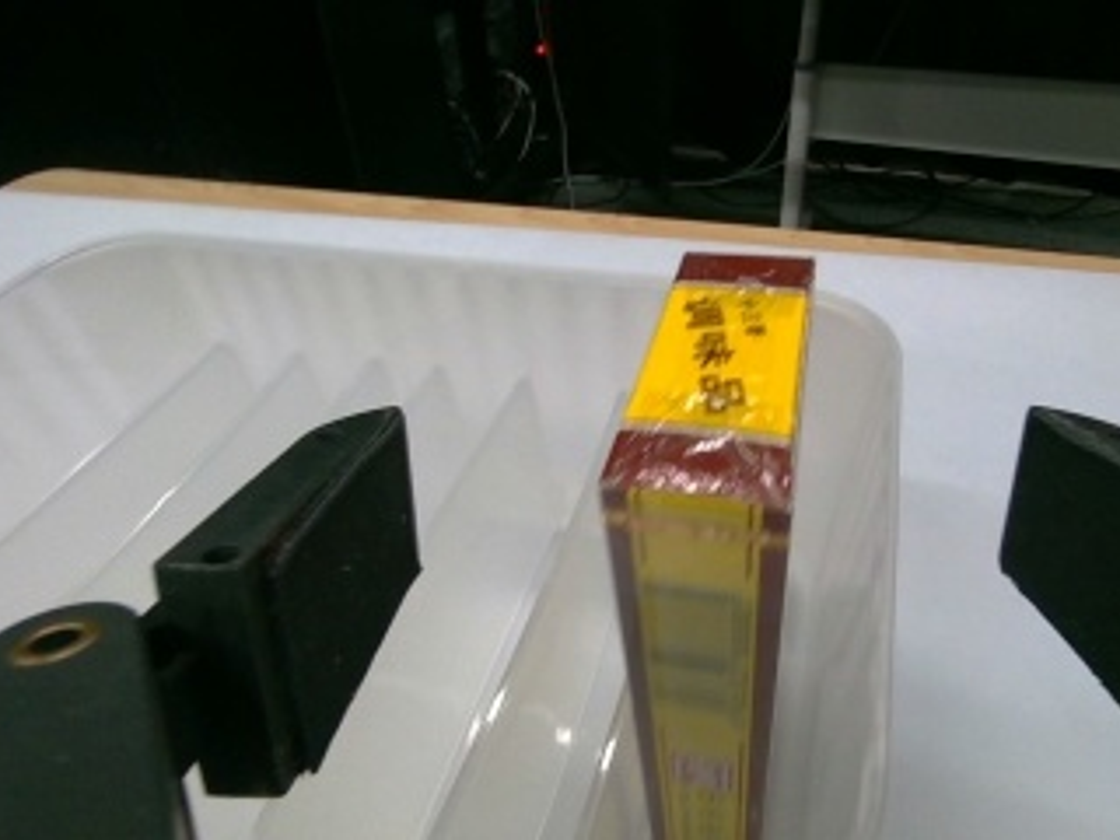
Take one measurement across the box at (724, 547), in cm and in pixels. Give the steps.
Real span ≈ 2.2 cm
Endpoints: (611, 538), (786, 553)
Span in pixels = sqrt((786 - 611)^2 + (553 - 538)^2) = 176 px
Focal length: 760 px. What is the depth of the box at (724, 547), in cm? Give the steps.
Distance from the camera = focal length * real span / span in pixels = 760 * 2.2 / 176 = 9.5 cm
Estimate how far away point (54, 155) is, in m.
1.146
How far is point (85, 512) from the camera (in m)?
0.193
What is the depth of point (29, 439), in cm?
21.2
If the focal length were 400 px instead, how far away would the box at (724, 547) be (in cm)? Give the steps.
Distance from the camera = focal length * real span / span in pixels = 400 * 2.2 / 176 = 5.0 cm
